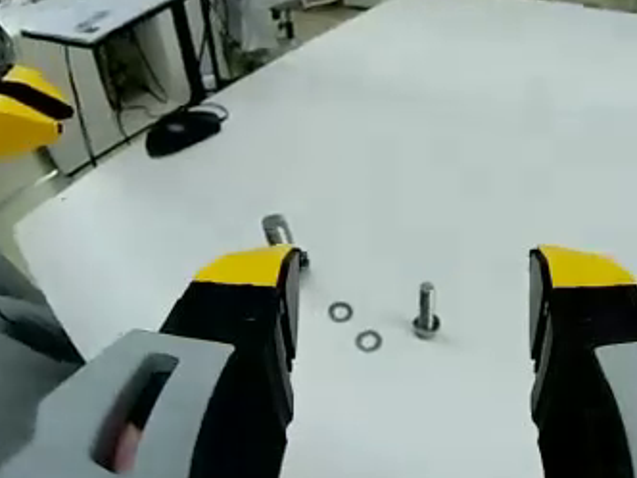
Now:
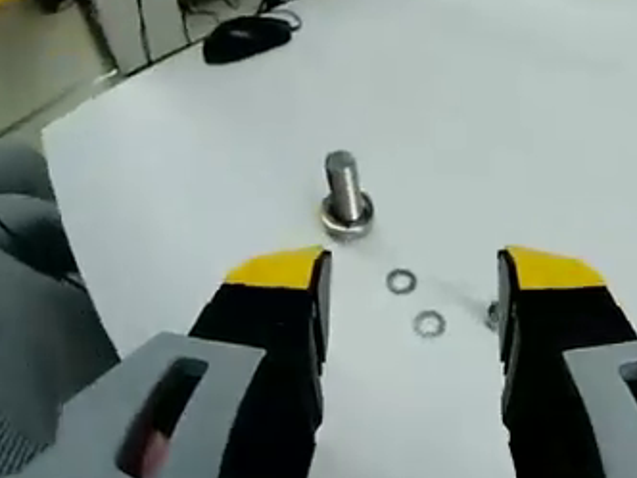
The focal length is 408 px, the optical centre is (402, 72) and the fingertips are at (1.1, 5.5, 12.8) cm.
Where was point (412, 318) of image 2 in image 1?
[353, 338]
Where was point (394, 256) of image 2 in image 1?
[331, 294]
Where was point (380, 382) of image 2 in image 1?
[337, 391]
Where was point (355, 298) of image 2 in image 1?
[305, 323]
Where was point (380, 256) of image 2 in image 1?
[320, 294]
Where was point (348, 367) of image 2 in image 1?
[305, 381]
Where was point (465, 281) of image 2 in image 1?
[395, 306]
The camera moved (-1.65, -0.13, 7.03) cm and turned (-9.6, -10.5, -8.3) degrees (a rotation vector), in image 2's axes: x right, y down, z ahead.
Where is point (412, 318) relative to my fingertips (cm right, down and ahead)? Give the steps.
Match in image 1: (353, 338)
Lens distortion: too large to triangulate
Estimated depth ≈ 21.2 cm
Right of the camera ≈ 0.6 cm
Down from the camera ≈ 14.8 cm
Offset = (right, down, depth) - fingertips = (0.6, 14.8, 21.2) - (1.1, 5.5, 12.8) = (-0.5, 9.3, 8.4) cm
Between the fingers? no
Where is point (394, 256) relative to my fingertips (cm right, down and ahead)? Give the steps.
Match in image 1: (331, 294)
Lens distortion: too large to triangulate
Estimated depth ≈ 25.0 cm
Right of the camera ≈ -0.5 cm
Down from the camera ≈ 12.2 cm
Offset = (right, down, depth) - fingertips = (-0.5, 12.2, 25.0) - (1.1, 5.5, 12.8) = (-1.6, 6.7, 12.2) cm
Between the fingers? no
